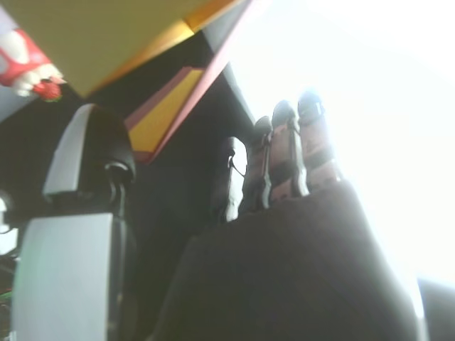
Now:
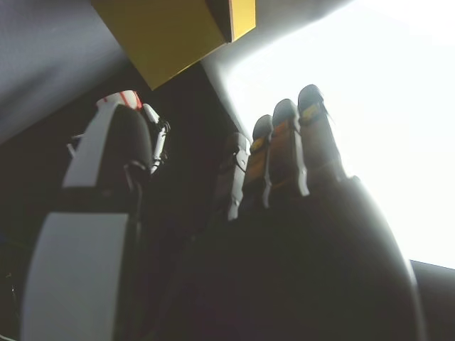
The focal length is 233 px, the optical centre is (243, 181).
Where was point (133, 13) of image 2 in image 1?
out of view
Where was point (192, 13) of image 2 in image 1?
out of view
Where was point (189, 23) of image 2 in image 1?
out of view
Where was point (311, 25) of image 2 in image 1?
out of view
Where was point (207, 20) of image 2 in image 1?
out of view
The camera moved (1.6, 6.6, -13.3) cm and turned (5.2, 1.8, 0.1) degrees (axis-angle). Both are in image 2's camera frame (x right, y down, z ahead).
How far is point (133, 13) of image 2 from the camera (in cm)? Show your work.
In image 1: out of view, so can't triangulate
Estimated depth ~ 20.2 cm
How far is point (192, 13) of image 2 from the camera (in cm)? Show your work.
In image 1: out of view, so can't triangulate
Estimated depth ~ 19.7 cm
